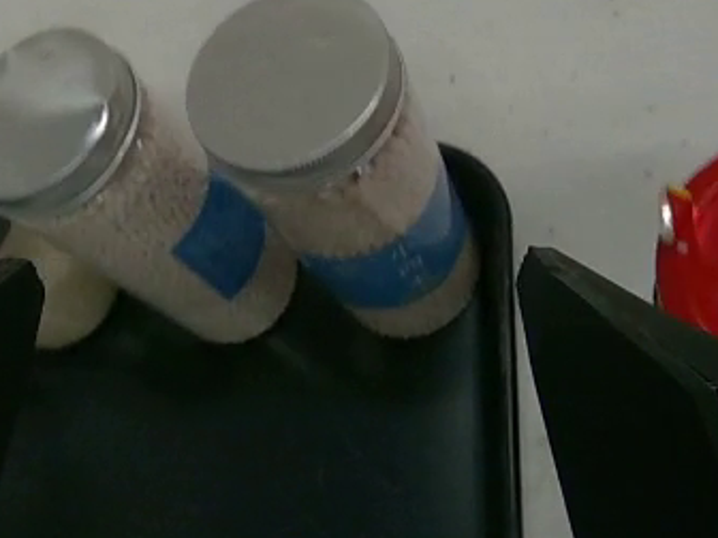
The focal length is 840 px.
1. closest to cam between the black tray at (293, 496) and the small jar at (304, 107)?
The small jar
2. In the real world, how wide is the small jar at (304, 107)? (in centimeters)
About 5.0 centimetres
